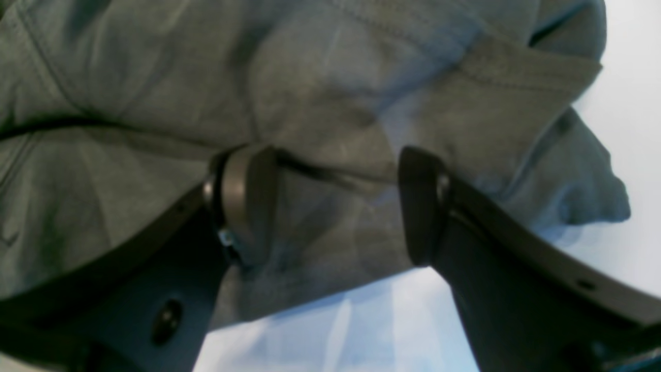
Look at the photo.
Of the two, pixel (209, 121) and pixel (394, 338), which is closest to the camera? Reply in plain English. -> Pixel (209, 121) is closer to the camera.
Of pixel (69, 71) and pixel (514, 33), which lies nearer to the camera? Reply in plain English. -> Pixel (69, 71) is closest.
Is pixel (370, 115) nearer the camera than pixel (503, 260), or is it the reverse? Reply in plain English. -> Going with pixel (503, 260).
